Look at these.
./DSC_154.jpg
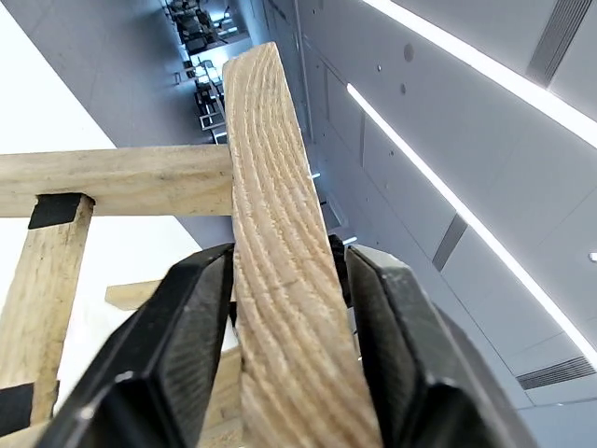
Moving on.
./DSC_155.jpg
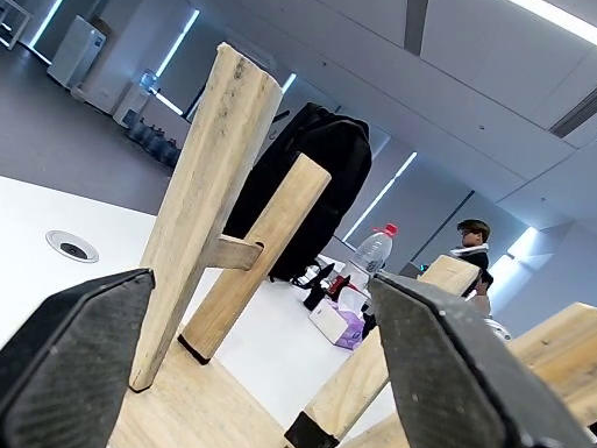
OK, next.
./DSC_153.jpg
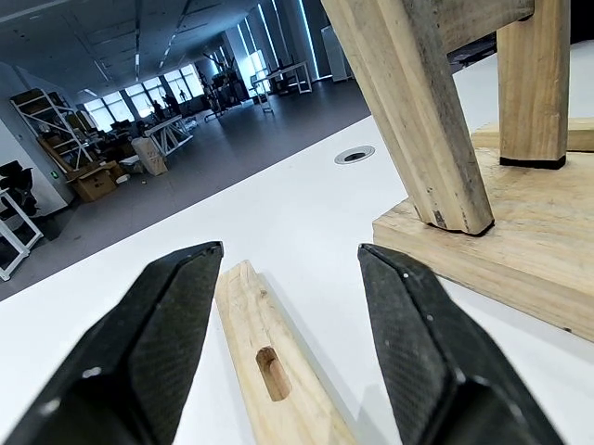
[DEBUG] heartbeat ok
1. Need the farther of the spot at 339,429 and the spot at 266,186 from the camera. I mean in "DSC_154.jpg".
The spot at 266,186.
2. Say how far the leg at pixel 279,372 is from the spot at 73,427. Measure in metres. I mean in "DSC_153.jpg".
0.105 meters.
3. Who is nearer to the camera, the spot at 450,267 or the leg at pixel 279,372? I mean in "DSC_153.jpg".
The leg at pixel 279,372.
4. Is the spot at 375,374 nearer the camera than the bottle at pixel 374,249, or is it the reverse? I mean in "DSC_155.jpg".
The spot at 375,374.
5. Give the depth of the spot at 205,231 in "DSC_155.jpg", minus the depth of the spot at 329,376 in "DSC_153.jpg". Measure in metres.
0.051 meters.
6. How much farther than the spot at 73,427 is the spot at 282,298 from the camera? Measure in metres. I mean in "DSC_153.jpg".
0.162 meters.
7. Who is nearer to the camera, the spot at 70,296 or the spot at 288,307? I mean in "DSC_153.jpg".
The spot at 288,307.
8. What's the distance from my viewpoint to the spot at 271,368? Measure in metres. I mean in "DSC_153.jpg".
0.142 meters.
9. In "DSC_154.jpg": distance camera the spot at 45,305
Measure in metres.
0.105 meters.
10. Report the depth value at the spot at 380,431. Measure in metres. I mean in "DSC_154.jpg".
0.060 meters.
